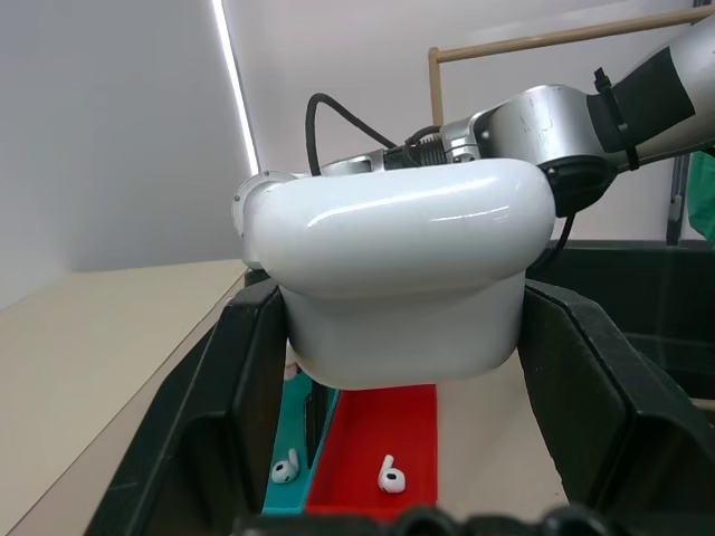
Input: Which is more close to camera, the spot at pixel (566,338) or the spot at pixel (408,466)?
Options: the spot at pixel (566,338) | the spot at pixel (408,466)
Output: the spot at pixel (566,338)
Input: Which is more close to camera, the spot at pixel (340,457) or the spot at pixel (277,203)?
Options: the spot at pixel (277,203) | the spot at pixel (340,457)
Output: the spot at pixel (277,203)
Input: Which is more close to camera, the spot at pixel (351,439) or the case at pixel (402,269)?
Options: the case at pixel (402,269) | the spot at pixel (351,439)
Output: the case at pixel (402,269)
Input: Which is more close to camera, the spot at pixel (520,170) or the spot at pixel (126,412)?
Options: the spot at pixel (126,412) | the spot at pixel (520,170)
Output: the spot at pixel (520,170)
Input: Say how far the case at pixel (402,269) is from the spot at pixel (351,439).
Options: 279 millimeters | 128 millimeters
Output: 279 millimeters
